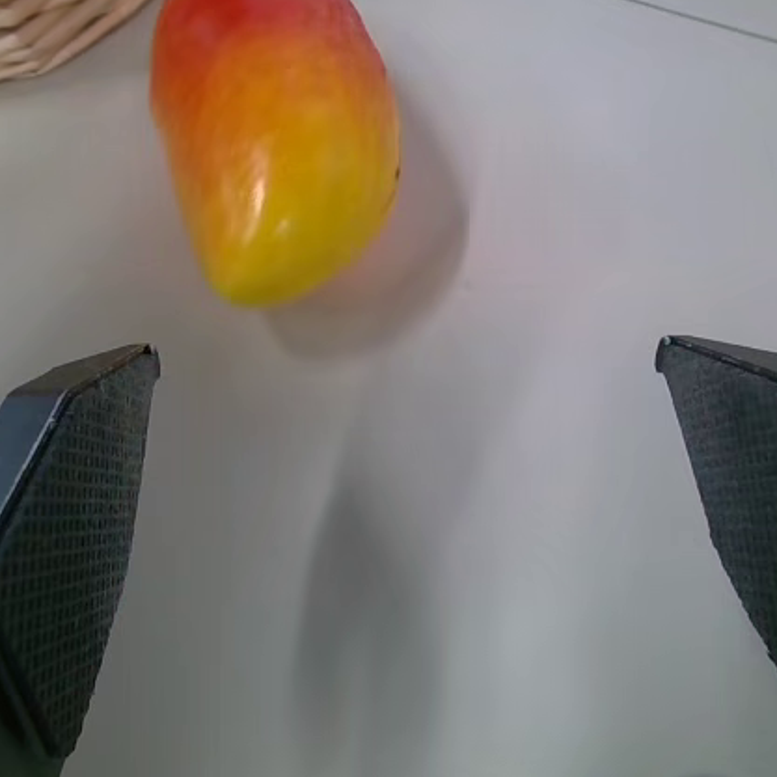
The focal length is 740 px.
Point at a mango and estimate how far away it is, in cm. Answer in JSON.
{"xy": [272, 99], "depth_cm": 14.8}
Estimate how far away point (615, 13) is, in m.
0.25
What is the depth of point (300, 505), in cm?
15.4
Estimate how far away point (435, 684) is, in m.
0.14
